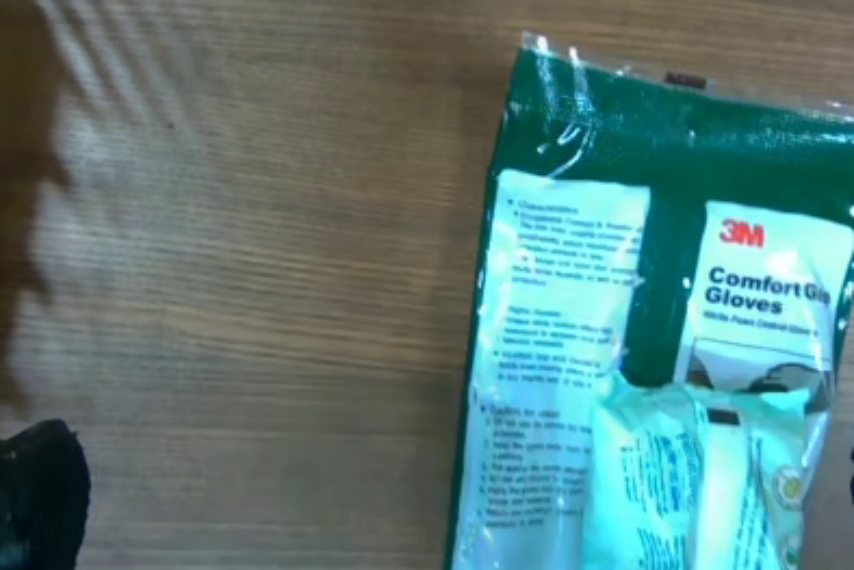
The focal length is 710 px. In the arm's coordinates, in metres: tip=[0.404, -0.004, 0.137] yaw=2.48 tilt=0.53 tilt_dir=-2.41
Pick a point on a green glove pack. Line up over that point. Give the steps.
Green glove pack: at (681, 193)
Spot straight below the gripper: (441, 335)
Gap right in the picture ≈ 0.078 m
Gap up in the picture ≈ 0.049 m
Picture right, in the arm's axes = (cos(yaw), sin(yaw)) = (cos(2.48), sin(2.48)) = (-0.789, 0.614)
Picture up, in the arm's axes = (-sin(yaw), cos(yaw)) = (-0.614, -0.789)
Move = gap right * picture right + gap up * picture up = 0.078 * (-0.789, 0.614) + 0.049 * (-0.614, -0.789) = (-0.092, 0.009) m
Goal = tip + move = (0.404, -0.004) + (-0.092, 0.009) = (0.312, 0.005) m
Length of the move = sqrt((-0.092)^2 + 0.009^2) = 0.092 m
Lined up to begin with (within 0.02 m)? 0.092 >= 0.02, so no
